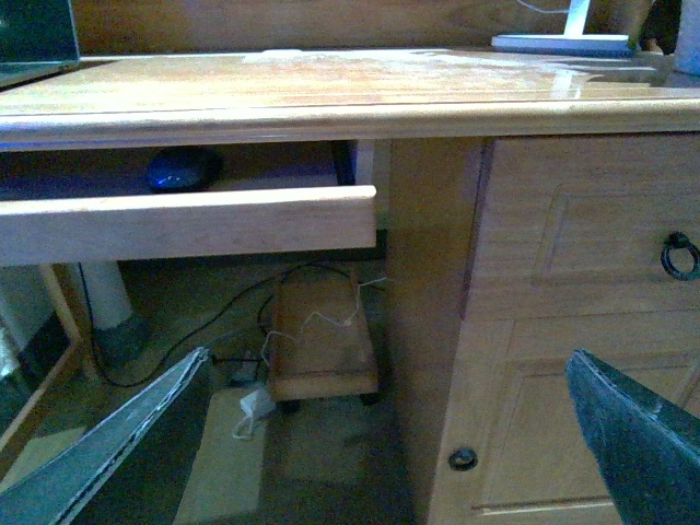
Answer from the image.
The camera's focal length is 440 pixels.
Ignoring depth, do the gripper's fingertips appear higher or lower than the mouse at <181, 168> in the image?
lower
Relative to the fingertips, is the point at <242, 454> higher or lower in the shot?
lower
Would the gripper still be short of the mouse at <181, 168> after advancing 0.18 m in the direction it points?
yes
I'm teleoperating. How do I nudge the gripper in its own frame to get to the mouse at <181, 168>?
141 mm to the left, 33 mm down, 256 mm forward
